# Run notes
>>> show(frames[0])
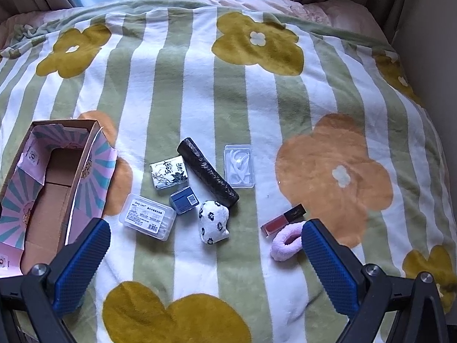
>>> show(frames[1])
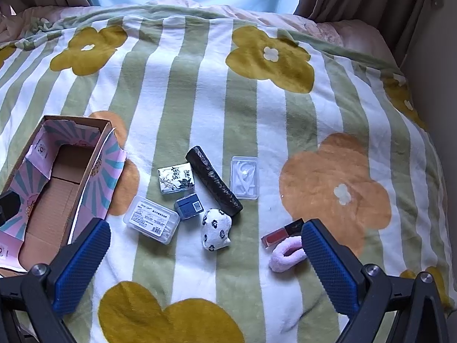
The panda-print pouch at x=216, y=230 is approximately 4.7 centimetres in width.
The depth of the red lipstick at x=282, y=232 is 36.1 centimetres.
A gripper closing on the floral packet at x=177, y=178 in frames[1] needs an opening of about 6.3 centimetres.
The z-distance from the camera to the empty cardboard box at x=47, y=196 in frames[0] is 38.0 centimetres.
